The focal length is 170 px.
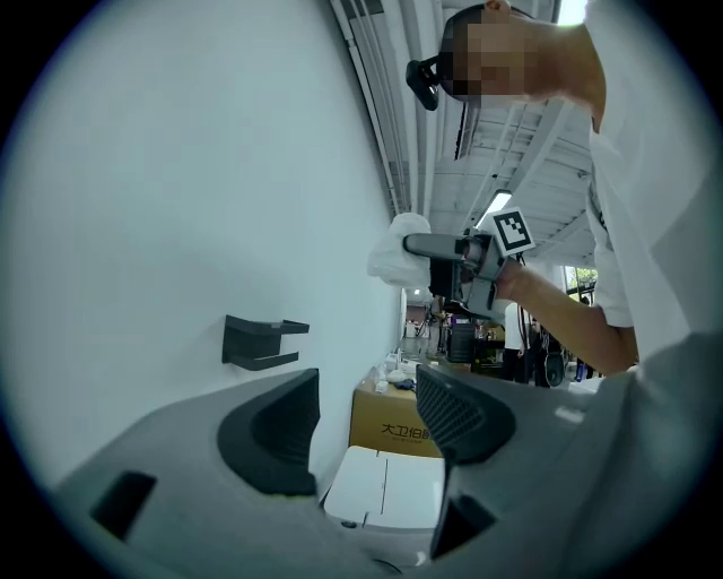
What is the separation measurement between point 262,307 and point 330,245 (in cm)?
46.2

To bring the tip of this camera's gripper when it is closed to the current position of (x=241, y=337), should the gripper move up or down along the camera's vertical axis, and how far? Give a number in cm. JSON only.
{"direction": "down", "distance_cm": 6.2}

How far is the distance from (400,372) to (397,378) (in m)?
0.09

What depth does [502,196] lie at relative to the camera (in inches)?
63.04

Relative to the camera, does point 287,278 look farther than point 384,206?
No

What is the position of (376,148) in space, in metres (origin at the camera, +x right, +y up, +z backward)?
(0.126, 1.464, -1.497)

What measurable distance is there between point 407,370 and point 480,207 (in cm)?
275.1

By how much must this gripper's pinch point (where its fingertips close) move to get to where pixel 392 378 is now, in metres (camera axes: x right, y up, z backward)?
(0.231, -0.723, -1.245)

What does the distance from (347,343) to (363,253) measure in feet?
2.20

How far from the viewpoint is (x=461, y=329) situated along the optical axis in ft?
10.88

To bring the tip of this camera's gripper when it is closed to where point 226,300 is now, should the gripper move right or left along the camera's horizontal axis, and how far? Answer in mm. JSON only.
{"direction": "left", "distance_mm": 313}

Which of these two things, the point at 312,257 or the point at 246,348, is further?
the point at 312,257

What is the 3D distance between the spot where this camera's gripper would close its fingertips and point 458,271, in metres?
0.22

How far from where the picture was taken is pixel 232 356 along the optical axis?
308mm

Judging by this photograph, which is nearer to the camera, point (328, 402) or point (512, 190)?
point (328, 402)

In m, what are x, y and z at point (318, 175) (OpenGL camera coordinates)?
(-0.195, 0.468, -0.623)

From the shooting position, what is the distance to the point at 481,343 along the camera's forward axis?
3.03m

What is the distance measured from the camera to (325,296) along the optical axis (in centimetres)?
78.0

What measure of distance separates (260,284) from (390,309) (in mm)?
2618

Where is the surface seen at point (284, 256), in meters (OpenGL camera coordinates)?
(-0.251, 0.099, -0.498)

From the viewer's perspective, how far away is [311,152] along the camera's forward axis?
552 millimetres

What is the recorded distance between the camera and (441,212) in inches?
108.91

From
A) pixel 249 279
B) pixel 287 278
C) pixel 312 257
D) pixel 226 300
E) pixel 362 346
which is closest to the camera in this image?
pixel 226 300

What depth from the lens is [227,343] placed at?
30.5cm

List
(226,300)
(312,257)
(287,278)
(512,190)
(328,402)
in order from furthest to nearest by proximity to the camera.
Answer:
(512,190), (328,402), (312,257), (287,278), (226,300)

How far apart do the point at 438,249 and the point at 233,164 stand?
1.522 ft

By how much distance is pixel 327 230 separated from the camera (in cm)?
74.5
